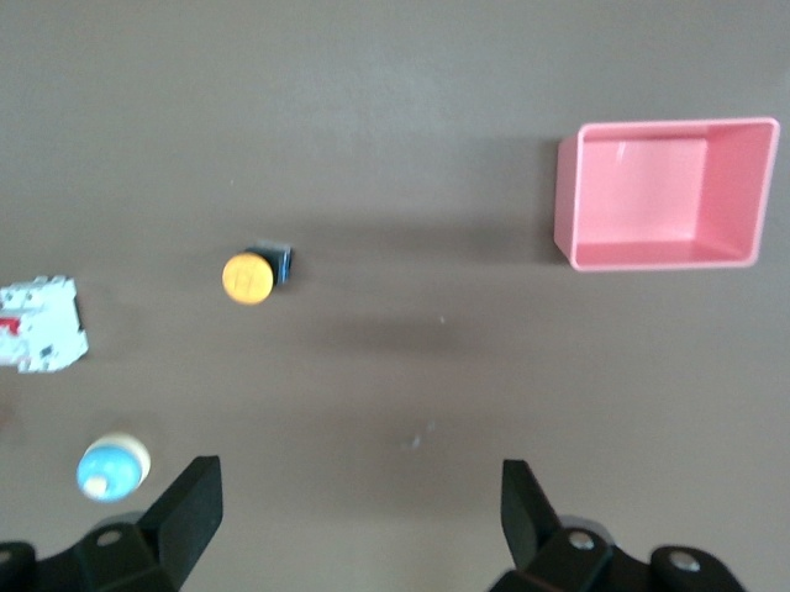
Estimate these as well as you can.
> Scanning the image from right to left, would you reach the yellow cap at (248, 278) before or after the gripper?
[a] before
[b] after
b
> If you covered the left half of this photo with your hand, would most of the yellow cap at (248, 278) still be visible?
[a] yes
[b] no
b
